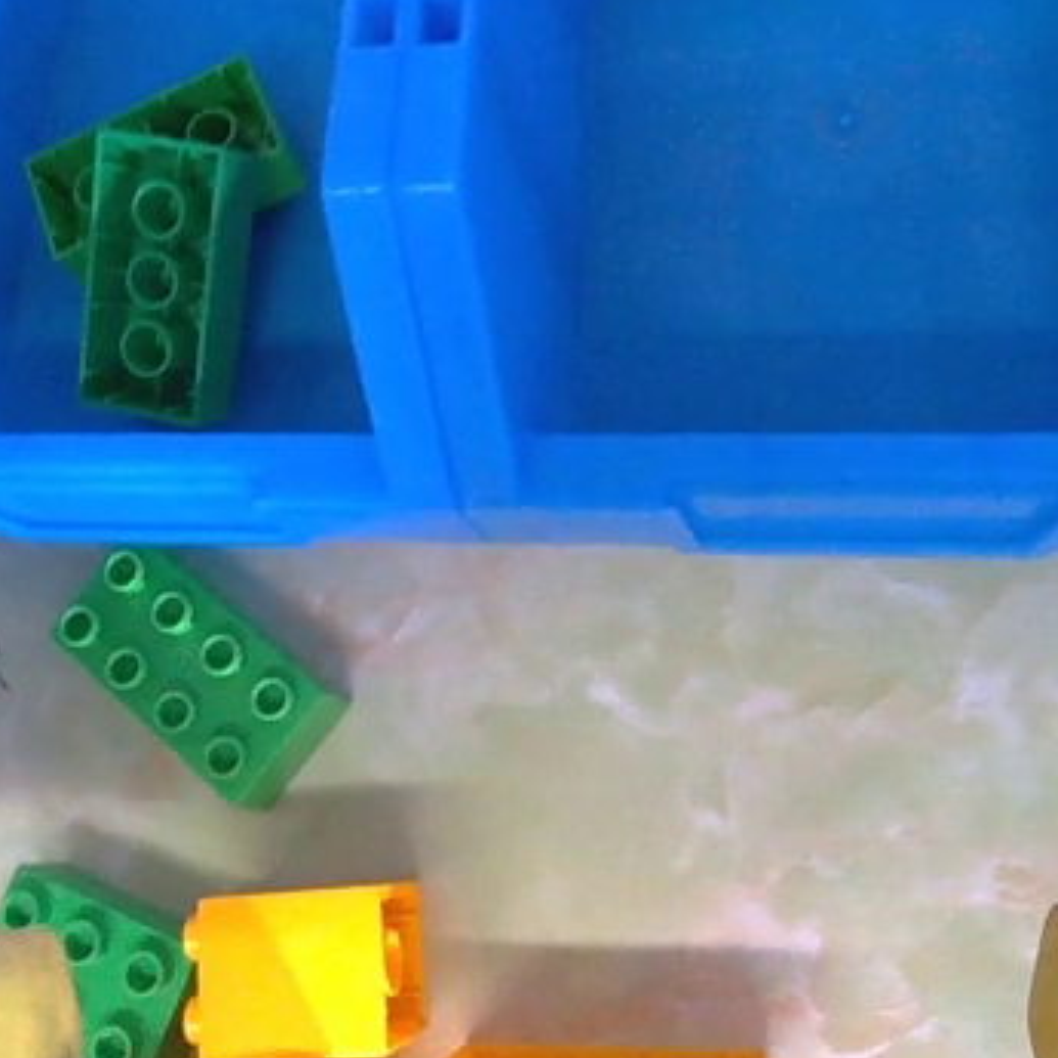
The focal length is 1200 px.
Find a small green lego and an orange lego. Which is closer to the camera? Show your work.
Small green lego: at (170, 216), depth: about 28.1 cm
Orange lego: at (314, 973), depth: about 23.3 cm
Depths: 23.3 < 28.1
Answer: orange lego
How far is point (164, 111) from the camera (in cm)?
30.1
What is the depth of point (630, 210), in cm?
29.4
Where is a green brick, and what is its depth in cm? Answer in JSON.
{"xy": [124, 943], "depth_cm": 25.3}
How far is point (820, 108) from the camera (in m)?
0.293
